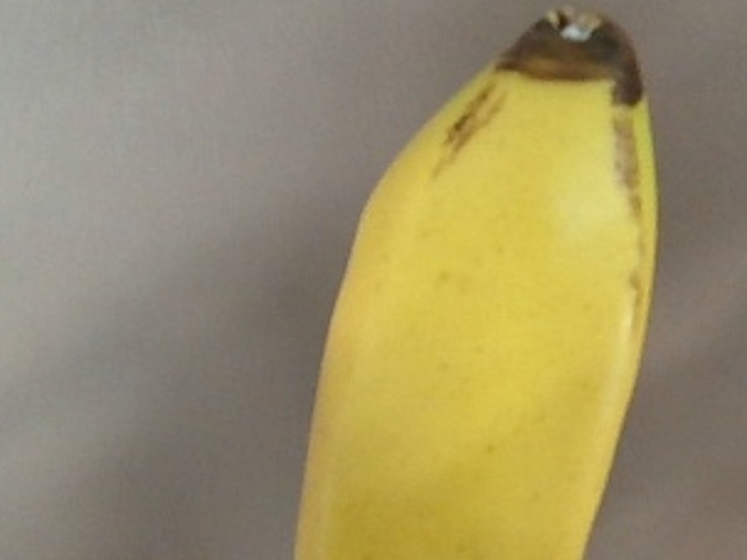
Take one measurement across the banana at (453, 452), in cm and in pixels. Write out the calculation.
True span ≈ 3.2 cm
Edge pixels: (315, 425), (605, 483)
Apparent span = √((605 − 315)² + (483 − 425)²) = 296 px
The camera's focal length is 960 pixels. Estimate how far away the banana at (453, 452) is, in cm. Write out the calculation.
Distance = focal length × true span ÷ apparent span = 960 × 3.2 ÷ 296 = 10.4 cm
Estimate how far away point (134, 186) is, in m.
0.190
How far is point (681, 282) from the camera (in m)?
0.212
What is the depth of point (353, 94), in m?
0.186
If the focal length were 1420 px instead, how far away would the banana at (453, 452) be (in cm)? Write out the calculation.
Distance = focal length × true span ÷ apparent span = 1420 × 3.2 ÷ 296 = 15.4 cm
